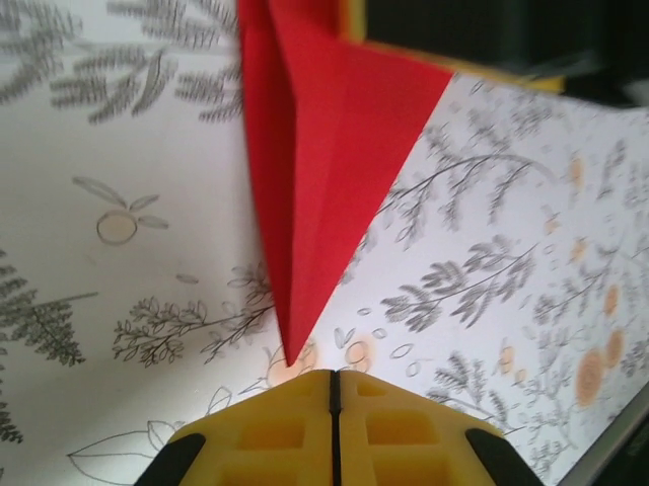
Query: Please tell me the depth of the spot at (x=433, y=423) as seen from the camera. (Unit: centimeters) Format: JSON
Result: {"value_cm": 6.5}
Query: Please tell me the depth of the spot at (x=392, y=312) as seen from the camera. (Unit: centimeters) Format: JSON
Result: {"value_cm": 15.0}
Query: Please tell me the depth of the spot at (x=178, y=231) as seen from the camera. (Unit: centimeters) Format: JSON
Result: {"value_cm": 10.3}
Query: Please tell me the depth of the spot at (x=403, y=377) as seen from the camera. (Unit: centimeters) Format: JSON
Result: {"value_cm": 15.6}
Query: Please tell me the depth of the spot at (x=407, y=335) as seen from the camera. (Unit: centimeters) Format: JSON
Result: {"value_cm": 15.5}
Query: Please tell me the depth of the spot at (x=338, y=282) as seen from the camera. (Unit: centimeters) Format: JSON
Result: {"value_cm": 13.4}
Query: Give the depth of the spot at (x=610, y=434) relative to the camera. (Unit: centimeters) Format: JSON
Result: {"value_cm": 29.2}
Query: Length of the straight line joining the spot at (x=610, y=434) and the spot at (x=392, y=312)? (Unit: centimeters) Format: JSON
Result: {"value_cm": 26.2}
